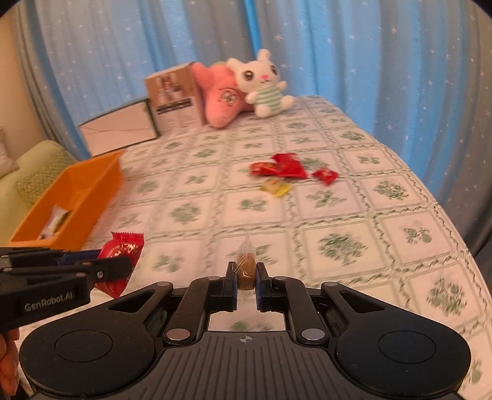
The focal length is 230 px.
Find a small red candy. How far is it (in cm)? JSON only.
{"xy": [323, 174], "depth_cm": 31.5}
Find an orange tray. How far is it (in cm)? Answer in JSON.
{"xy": [91, 198], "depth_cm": 32.7}
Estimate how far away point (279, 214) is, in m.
0.29
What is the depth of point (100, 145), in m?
0.62
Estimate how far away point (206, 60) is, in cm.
72.4
